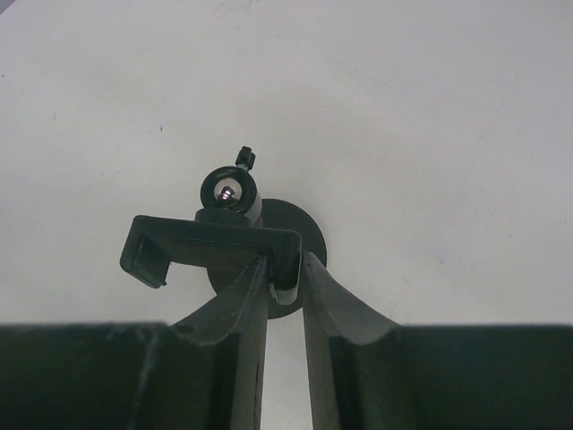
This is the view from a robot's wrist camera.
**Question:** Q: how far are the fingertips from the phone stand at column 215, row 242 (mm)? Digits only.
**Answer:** 31

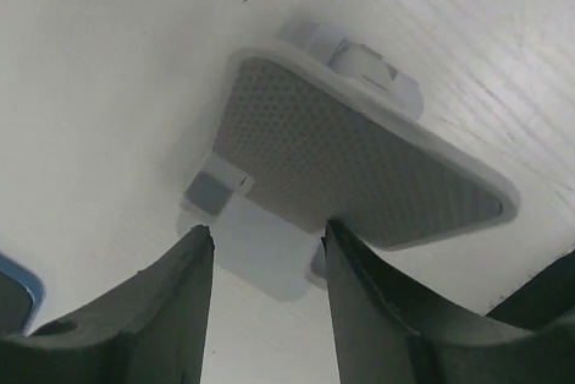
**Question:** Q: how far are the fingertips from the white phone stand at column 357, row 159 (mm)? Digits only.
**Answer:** 52

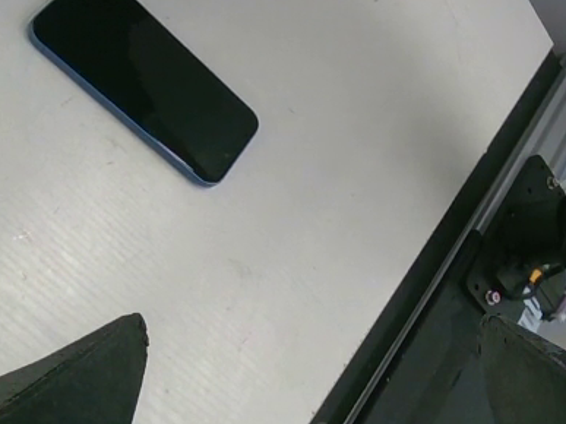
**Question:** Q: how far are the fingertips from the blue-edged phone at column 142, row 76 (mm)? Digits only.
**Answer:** 280

